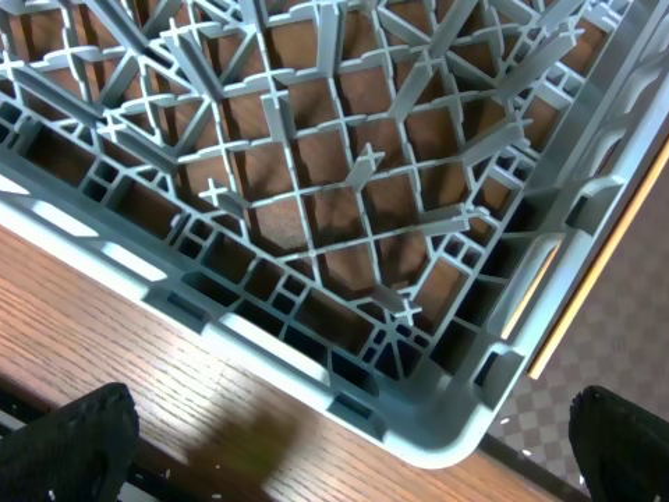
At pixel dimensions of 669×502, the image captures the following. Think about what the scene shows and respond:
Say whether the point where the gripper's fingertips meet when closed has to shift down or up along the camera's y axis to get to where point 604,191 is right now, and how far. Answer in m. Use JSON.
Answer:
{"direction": "up", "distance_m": 0.063}

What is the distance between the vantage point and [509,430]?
30.3 centimetres

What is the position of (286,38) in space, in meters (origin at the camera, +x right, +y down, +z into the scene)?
(-0.031, -0.140, 0.298)

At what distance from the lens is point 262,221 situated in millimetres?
296

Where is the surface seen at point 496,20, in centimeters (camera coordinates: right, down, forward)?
(10.6, -15.0, 29.0)

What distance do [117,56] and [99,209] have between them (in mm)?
98

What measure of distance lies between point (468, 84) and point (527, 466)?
0.862ft

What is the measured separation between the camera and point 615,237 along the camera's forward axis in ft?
1.004

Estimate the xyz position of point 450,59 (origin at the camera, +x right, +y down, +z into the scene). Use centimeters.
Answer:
(7.6, -12.4, 29.1)

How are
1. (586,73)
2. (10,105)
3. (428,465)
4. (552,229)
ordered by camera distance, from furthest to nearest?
(586,73) > (10,105) > (552,229) > (428,465)

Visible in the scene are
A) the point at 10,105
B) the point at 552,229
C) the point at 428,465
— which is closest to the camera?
the point at 428,465

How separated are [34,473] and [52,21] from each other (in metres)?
0.317

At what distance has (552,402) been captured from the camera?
0.304 meters

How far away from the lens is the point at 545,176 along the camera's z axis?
27.9 centimetres

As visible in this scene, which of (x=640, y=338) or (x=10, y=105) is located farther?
(x=640, y=338)

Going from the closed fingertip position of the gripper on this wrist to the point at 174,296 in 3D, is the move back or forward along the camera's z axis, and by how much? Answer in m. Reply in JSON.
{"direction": "forward", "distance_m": 0.124}

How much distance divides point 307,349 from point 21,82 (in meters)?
0.228

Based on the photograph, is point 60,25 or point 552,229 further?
point 60,25

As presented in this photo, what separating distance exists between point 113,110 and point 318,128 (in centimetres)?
12.5

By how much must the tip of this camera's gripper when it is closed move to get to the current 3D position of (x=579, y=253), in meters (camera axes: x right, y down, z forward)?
(0.112, -0.033, 0.112)

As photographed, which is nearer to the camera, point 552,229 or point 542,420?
point 552,229

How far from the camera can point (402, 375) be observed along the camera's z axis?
28.5 cm

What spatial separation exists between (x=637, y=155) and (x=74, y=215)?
11.02 inches

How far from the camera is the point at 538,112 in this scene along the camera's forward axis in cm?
30.2

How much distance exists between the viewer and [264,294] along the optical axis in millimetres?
290

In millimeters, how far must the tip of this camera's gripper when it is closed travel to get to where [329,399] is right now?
115

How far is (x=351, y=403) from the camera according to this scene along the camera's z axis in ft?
0.739
